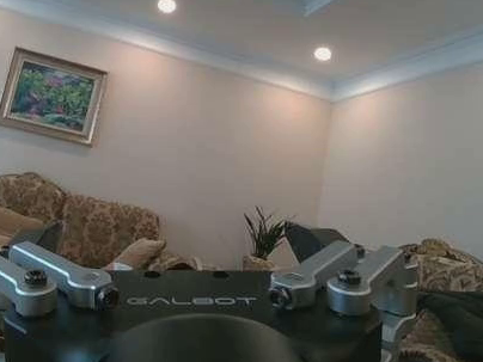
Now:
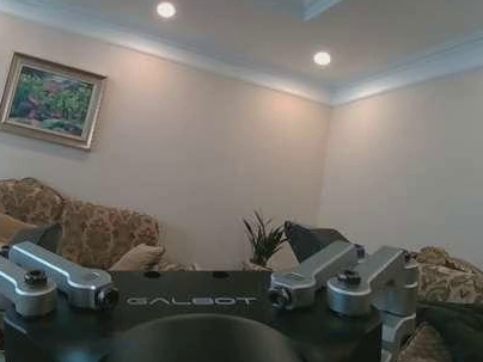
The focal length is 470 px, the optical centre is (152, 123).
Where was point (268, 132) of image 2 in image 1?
[269, 127]
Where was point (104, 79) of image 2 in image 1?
[105, 74]
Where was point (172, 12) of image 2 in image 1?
[173, 7]
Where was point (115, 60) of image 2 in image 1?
[116, 55]
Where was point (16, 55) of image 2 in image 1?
[17, 50]
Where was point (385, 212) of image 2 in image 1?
[386, 206]
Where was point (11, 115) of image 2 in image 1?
[12, 110]
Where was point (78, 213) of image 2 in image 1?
[79, 207]
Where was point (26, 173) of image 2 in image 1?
[28, 168]
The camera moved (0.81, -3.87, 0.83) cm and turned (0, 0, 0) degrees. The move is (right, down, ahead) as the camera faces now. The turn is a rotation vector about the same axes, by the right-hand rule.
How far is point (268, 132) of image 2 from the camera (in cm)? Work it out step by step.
In image 1: (269, 127)
Lens distortion: small
With the camera's turn undone = (269, 127) rotated by (0, 0, 0) degrees = (269, 127)
Parallax in y = 127 - 132 = -5 px, too small to triangulate
Estimated depth ≈ 438.5 cm
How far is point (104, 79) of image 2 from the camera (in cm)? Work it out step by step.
In image 1: (105, 74)
Lens distortion: small
With the camera's turn undone = (105, 74) rotated by (0, 0, 0) degrees = (105, 74)
Parallax in y = 74 - 79 = -5 px, too small to triangulate
Estimated depth ≈ 400.5 cm
